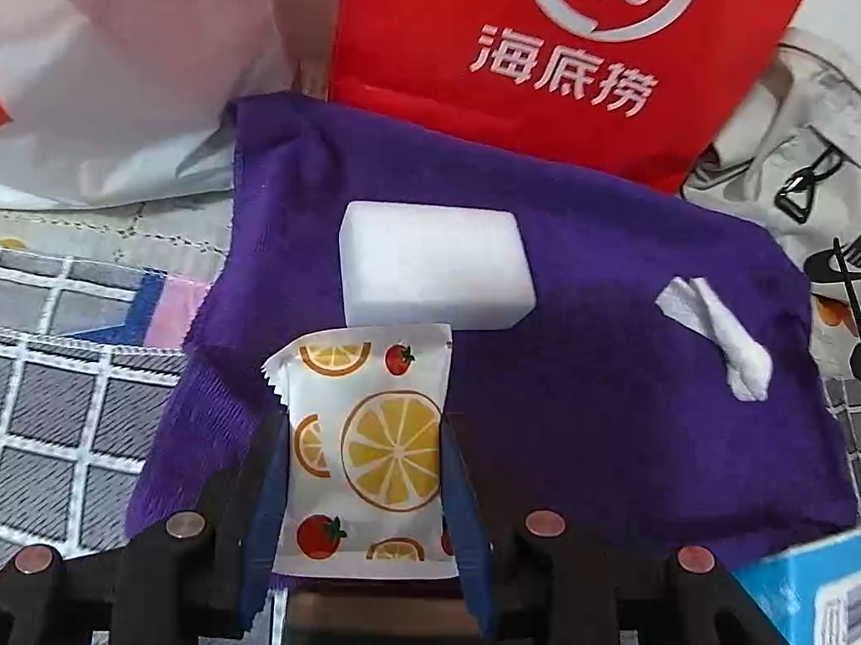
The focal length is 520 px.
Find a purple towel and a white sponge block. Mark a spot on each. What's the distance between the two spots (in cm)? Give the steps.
Purple towel: at (600, 412), depth ≈ 22.2 cm
White sponge block: at (414, 262), depth ≈ 20.8 cm
Gap across the image ≈ 11.5 cm
Depth gap = 22.2 - 20.8 = 1.4 cm
Straight-line distance = √(gap across the image² + depth gap²) = √(11.5² + 1.4²) = 11.6 cm
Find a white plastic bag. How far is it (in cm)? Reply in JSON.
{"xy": [48, 9], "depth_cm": 11.6}
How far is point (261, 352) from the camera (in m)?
0.18
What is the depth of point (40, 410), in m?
0.18
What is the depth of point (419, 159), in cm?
25.3
